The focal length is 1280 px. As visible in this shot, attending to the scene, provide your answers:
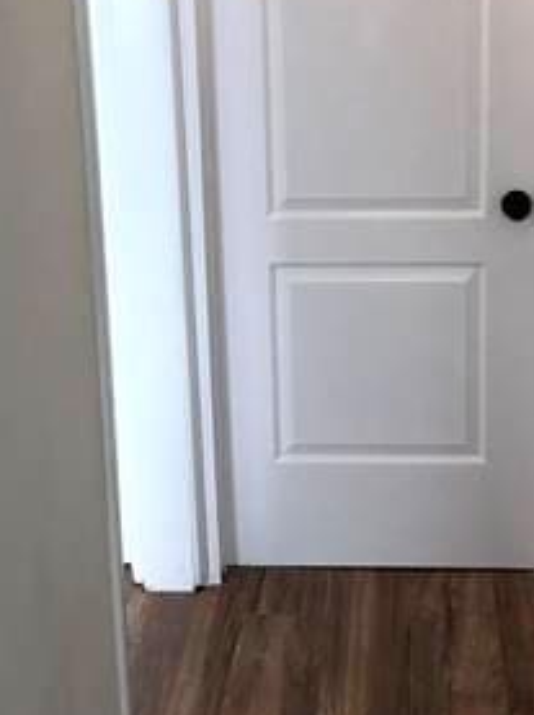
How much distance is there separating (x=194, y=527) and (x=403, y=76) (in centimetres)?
120

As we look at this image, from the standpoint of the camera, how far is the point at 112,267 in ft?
9.72

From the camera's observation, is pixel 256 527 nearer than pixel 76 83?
No

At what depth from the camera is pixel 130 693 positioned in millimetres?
2675

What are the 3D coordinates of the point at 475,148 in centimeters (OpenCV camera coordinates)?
(48, -48, 288)

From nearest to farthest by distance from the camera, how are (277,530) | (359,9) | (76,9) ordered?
(76,9) < (359,9) < (277,530)

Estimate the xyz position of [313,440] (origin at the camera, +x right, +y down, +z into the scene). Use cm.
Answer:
(12, 20, 320)

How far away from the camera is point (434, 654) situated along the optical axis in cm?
297

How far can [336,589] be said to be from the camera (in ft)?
10.6

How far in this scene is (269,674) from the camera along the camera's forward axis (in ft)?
9.65

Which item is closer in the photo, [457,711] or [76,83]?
[76,83]

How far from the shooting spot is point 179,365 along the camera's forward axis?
118 inches

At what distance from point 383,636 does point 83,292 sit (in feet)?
4.47

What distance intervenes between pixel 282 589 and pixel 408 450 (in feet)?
1.52

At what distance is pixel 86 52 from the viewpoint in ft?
6.63

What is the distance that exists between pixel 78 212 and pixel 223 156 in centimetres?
99

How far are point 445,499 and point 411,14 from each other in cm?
119

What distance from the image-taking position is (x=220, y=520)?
3260 millimetres

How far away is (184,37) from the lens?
2781 mm

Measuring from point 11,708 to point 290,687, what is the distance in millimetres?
1235

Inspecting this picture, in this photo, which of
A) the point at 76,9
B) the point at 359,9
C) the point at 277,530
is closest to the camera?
the point at 76,9

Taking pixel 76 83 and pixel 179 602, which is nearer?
pixel 76 83

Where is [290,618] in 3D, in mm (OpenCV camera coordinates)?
(58, 609, 3132)
